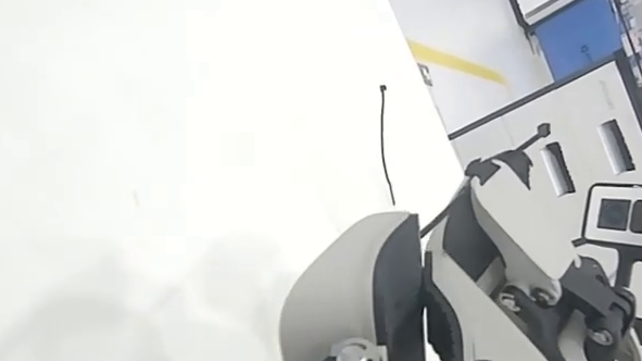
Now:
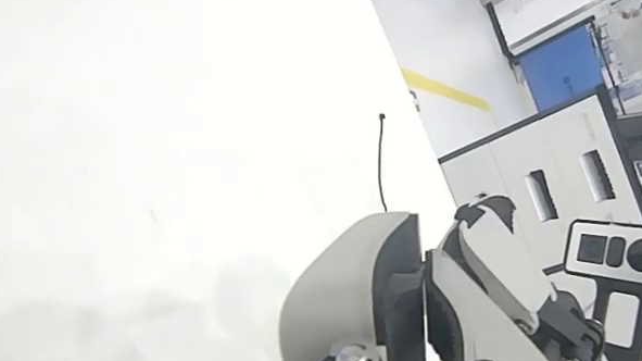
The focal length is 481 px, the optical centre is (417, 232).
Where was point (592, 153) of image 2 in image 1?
[610, 123]
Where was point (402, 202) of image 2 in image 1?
[413, 180]
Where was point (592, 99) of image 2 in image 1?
[610, 66]
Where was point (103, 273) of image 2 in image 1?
[104, 261]
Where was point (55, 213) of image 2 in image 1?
[51, 202]
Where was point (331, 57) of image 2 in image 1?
[336, 31]
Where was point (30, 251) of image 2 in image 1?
[26, 241]
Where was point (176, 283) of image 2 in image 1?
[180, 269]
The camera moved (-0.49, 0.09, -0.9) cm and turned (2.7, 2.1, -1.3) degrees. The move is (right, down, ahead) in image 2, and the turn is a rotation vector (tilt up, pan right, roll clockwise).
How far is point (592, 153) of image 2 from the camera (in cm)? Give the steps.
In image 1: (610, 123)
Lens distortion: small
Corrected for the turn = (610, 123) rotated by (-2.7, -2.1, 1.3) degrees = (590, 152)
Shift in x = 590 - 592 = -2 px, too small to triangulate
Depth by eye ≈ 95.3 cm
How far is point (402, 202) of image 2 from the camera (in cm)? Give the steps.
In image 1: (413, 180)
Lens distortion: small
Corrected for the turn = (413, 180) rotated by (-2.7, -2.1, 1.3) degrees = (396, 203)
Shift in x = 396 - 402 = -6 px, too small to triangulate
Depth by eye ≈ 46.3 cm
